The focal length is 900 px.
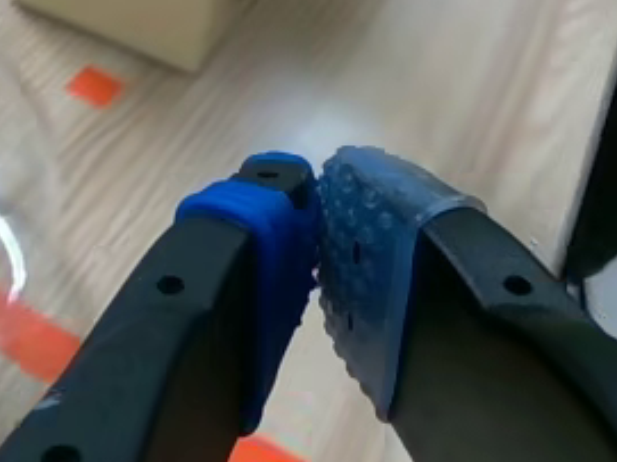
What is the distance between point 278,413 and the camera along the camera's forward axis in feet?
1.019

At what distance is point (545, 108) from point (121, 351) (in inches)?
15.36

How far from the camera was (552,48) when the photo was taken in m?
0.471

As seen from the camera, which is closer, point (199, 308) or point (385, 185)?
point (199, 308)

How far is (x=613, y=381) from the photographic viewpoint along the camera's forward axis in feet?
0.255

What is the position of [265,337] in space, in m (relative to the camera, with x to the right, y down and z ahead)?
(-0.006, 0.013, 0.113)

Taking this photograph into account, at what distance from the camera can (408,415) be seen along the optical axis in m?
0.111

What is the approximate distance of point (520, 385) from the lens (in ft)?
0.277

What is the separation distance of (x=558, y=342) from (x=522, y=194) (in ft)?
1.073

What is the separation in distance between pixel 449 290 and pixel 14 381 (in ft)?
0.756

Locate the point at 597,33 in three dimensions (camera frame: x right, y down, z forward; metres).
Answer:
(0.156, -0.108, 0.489)

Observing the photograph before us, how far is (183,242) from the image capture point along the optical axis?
0.101 meters

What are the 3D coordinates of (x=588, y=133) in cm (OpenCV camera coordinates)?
(13.4, -4.8, 43.6)

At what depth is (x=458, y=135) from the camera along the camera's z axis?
41.4 centimetres

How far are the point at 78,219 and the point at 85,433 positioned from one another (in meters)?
0.277

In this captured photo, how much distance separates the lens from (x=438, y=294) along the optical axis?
0.099m

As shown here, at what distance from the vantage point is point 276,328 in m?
0.117

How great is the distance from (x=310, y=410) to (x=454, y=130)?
162 mm

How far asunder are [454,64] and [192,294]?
374 millimetres
